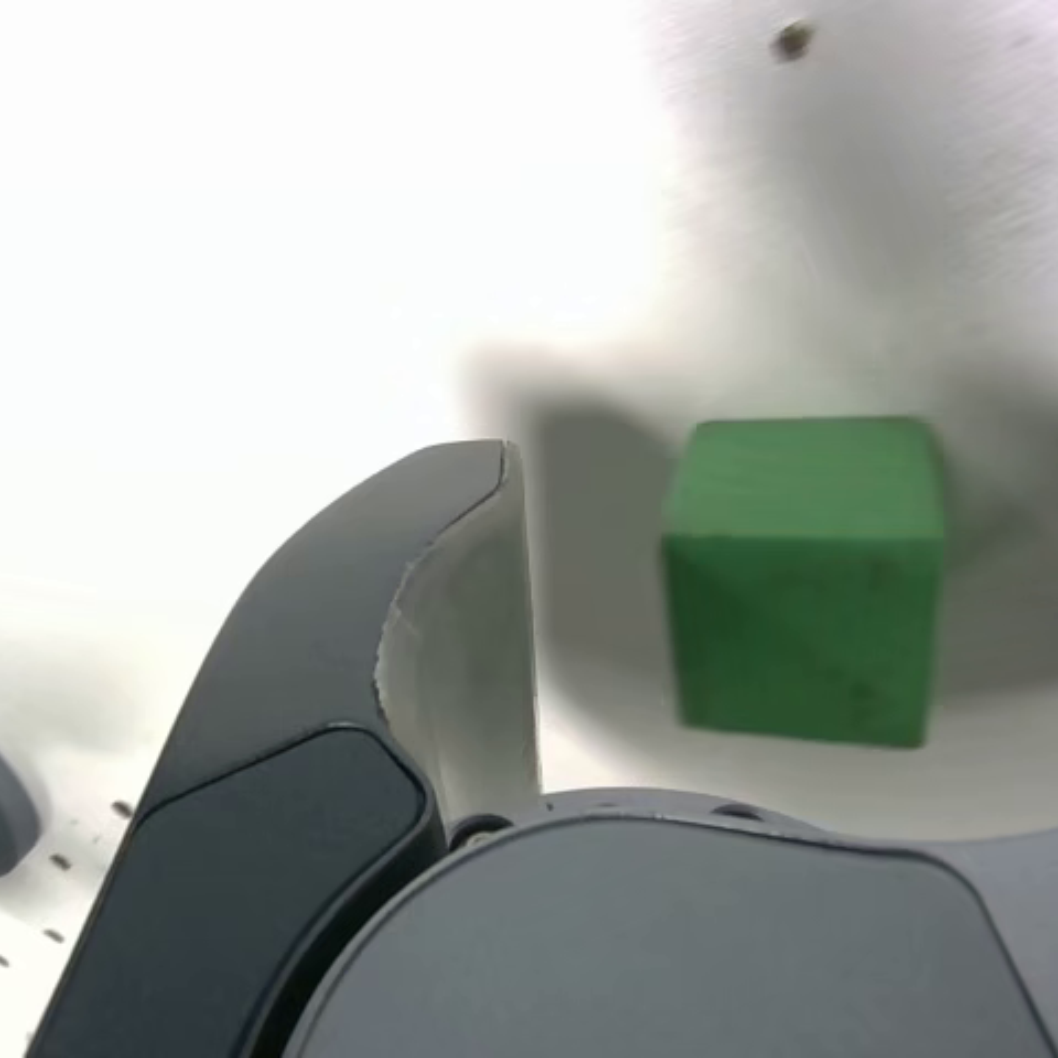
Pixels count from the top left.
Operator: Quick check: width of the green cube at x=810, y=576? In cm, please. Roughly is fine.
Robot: Roughly 4cm
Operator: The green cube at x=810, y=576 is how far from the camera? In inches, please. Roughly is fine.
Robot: Roughly 5in
